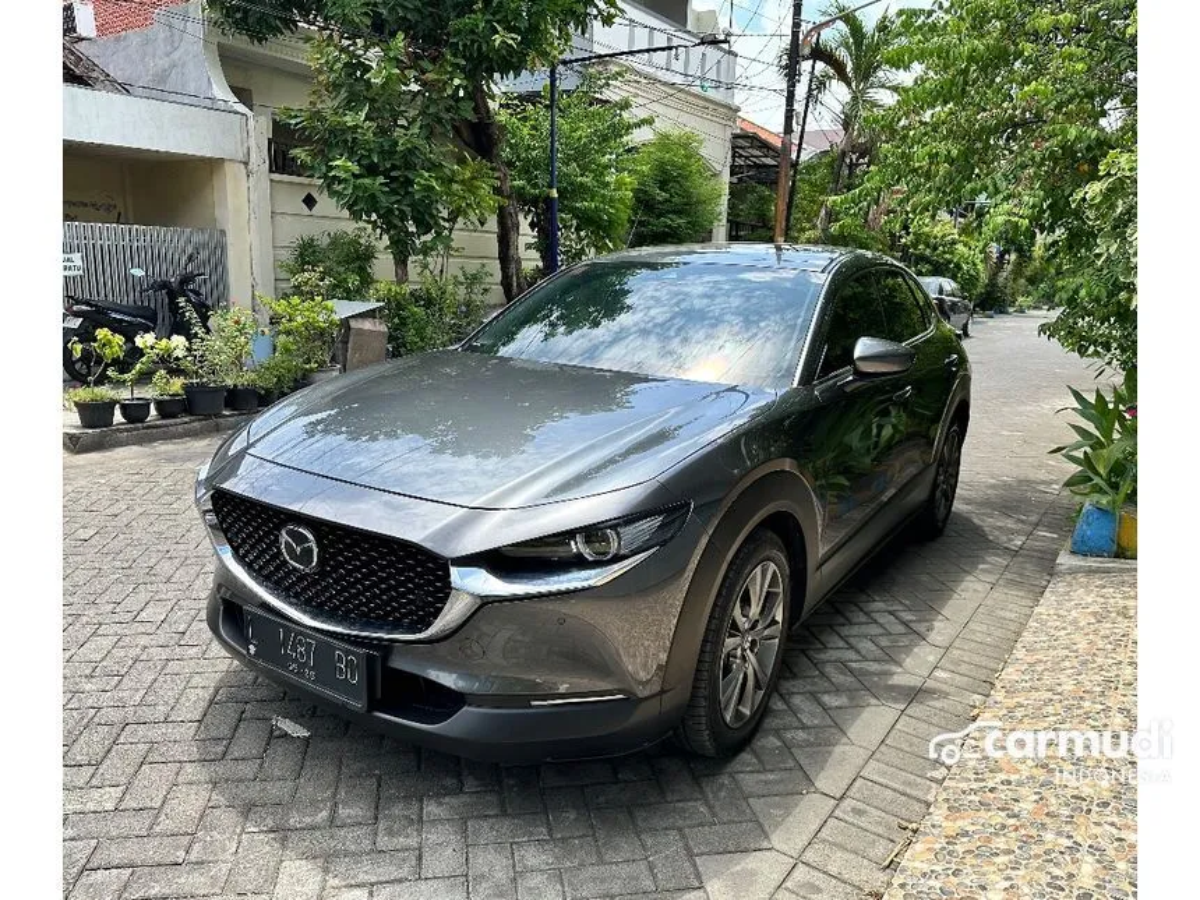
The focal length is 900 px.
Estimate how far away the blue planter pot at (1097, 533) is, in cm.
469.5
